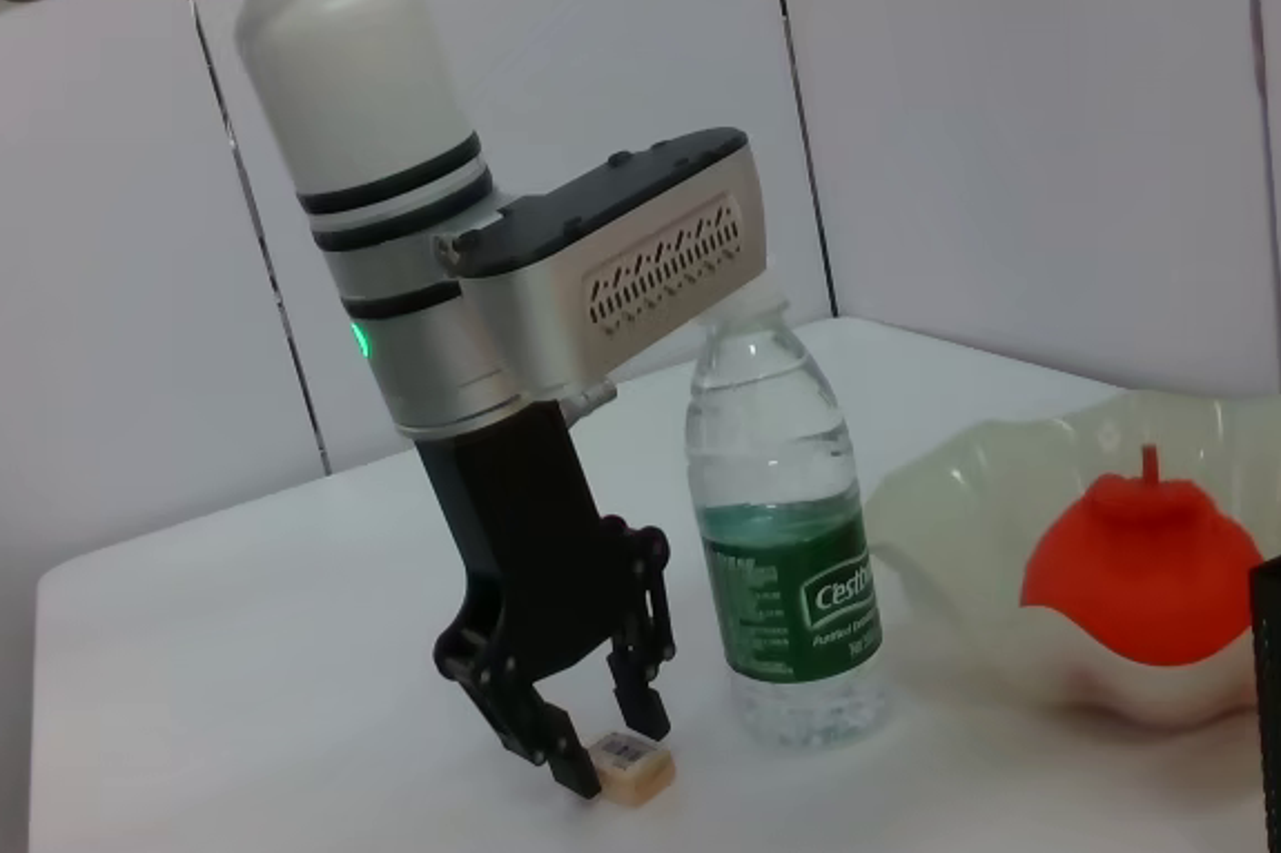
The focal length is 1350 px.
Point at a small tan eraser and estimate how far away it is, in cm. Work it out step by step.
Position in the image: (636, 769)
Opposite edges: (599, 779), (670, 752)
Size in the image = sqrt((670 - 599)**2 + (779 - 752)**2) = 76 px
True size ~ 2.7 cm
Depth = focal length * true size / size in the image = 1350 * 2.7 / 76 = 48.0 cm
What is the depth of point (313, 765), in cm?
55.3
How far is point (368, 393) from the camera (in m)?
0.937
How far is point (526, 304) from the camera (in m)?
0.362
